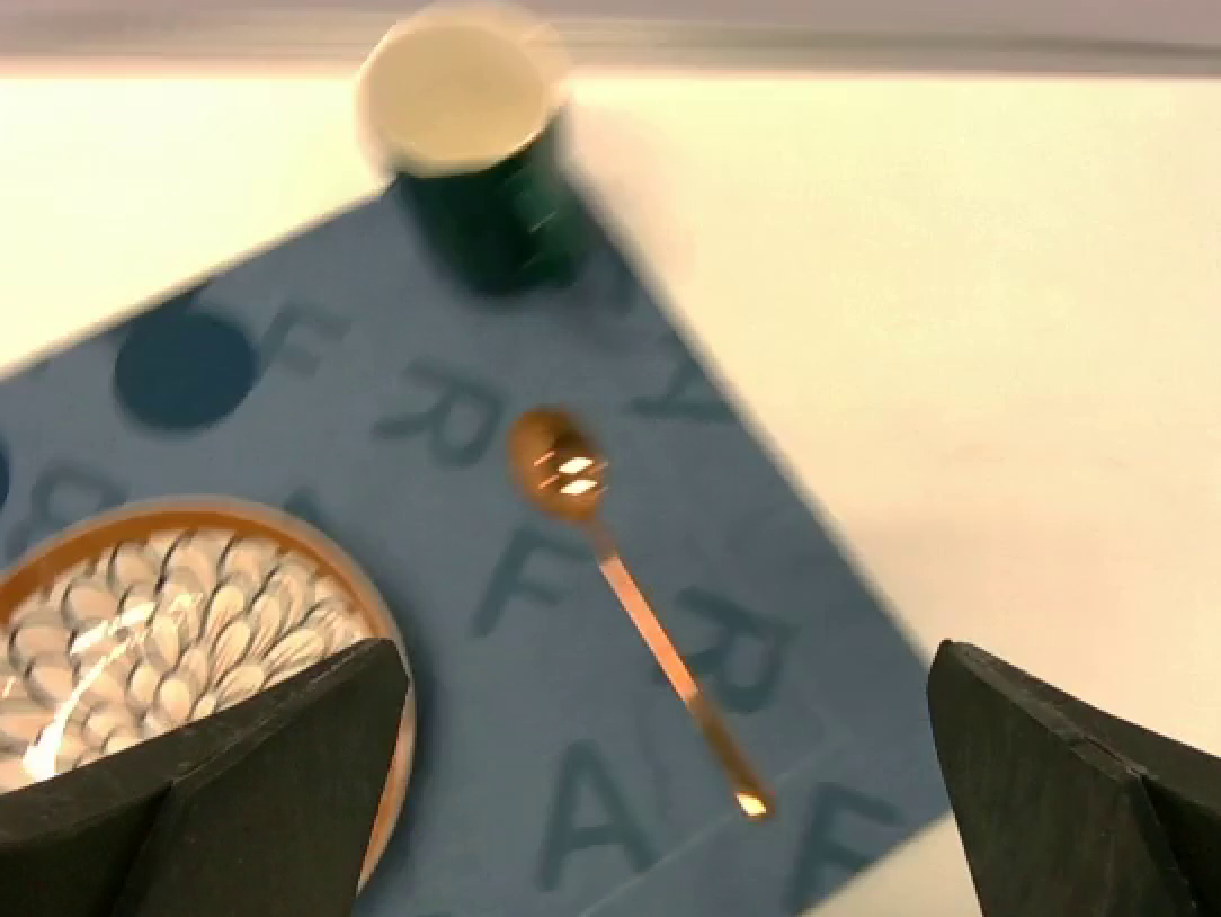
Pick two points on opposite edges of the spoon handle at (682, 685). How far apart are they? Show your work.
True span ~ 14.2 cm
Edges: (592, 543), (766, 817)
Span in the image = sqrt((766 - 592)**2 + (817 - 543)**2) = 325 px
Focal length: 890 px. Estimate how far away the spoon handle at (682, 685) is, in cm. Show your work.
Depth = focal length * true span / span in the image = 890 * 14.2 / 325 = 38.9 cm
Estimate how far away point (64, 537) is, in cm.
37.6
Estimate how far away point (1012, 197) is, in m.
0.479
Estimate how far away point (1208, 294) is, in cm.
46.0
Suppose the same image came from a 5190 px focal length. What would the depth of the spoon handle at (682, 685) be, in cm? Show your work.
Depth = focal length * true span / span in the image = 5190 * 14.2 / 325 = 226.8 cm
